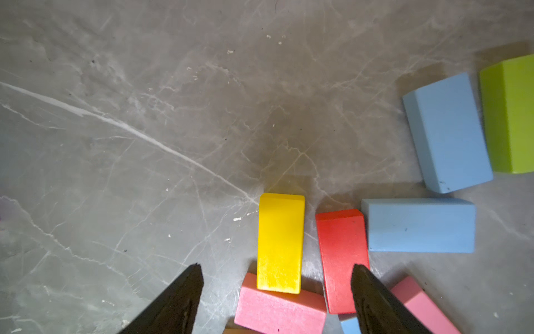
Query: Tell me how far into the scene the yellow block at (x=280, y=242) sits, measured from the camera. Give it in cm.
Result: 13.0
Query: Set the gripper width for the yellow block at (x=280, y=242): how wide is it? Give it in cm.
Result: 3.1
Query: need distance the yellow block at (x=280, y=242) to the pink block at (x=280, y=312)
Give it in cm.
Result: 4.8
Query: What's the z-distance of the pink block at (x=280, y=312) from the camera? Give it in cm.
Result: 13.3
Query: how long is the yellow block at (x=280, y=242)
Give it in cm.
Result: 6.5
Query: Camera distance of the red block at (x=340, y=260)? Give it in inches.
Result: 4.9
